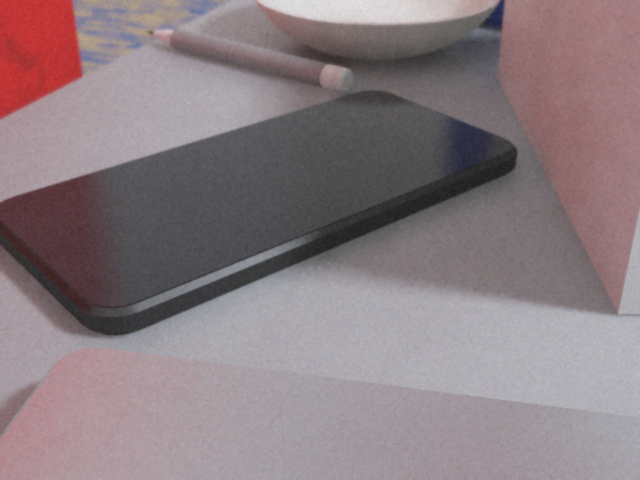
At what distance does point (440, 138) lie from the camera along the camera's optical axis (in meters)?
0.304

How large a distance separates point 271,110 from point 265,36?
0.097 m

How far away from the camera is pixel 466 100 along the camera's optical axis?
35.8cm

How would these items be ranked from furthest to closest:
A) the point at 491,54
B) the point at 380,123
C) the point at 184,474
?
the point at 491,54 → the point at 380,123 → the point at 184,474

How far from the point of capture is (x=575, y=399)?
7.81 inches

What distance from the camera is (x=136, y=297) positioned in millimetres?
219

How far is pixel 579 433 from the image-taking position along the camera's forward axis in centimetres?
17.1

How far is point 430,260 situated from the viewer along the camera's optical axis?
0.821ft

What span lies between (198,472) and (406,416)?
0.139 ft

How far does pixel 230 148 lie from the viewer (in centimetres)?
29.7

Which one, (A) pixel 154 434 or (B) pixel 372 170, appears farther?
(B) pixel 372 170

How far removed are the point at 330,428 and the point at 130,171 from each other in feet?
0.453

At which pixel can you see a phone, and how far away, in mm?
(240, 205), 261 mm

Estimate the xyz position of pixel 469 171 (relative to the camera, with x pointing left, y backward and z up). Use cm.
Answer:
(-4.8, -28.3, 2.2)

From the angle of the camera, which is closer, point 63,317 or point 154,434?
point 154,434

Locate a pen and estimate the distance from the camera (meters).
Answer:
(258, 59), 0.381 meters

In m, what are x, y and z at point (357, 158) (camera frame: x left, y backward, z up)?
(-0.012, -0.290, 0.027)

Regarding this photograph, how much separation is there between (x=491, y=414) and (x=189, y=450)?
60 millimetres

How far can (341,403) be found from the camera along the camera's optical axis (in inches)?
7.05
